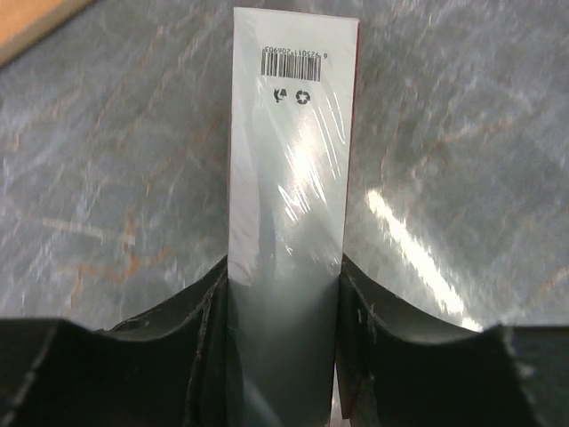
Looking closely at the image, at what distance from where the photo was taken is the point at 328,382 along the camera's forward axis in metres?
0.112

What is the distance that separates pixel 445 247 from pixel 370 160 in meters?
0.056

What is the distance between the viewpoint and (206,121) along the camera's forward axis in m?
0.167

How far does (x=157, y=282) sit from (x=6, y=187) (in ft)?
0.287

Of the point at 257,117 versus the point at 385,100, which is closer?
the point at 257,117

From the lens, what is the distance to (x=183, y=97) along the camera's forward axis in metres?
0.167

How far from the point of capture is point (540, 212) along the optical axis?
0.547ft

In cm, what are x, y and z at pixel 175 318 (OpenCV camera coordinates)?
(-2.6, 2.3, 7.8)

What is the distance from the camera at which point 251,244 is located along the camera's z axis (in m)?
0.107

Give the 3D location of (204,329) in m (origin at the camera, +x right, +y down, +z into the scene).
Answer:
(-0.018, 0.025, 0.075)

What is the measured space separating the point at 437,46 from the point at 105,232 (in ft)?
0.603

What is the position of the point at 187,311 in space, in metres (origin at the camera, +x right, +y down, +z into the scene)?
(-0.024, 0.023, 0.082)

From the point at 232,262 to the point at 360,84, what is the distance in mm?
110

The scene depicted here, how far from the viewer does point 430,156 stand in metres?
0.166

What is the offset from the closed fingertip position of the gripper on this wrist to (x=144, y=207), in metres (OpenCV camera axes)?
(-0.069, -0.022, 0.019)

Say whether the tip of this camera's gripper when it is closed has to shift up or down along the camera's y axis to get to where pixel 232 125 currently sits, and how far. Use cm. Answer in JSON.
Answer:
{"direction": "up", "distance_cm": 4.5}

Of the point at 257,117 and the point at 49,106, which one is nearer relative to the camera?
the point at 257,117

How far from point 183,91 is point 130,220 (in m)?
0.067

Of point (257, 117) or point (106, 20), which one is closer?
point (257, 117)

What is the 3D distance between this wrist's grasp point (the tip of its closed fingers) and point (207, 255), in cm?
4.3

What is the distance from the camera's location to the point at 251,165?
0.106 m

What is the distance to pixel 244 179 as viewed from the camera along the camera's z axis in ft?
0.349

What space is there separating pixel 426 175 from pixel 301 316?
0.098 metres

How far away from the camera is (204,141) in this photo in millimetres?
167

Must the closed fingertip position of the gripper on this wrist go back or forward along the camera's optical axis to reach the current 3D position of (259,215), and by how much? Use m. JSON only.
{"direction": "back", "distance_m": 0.043}
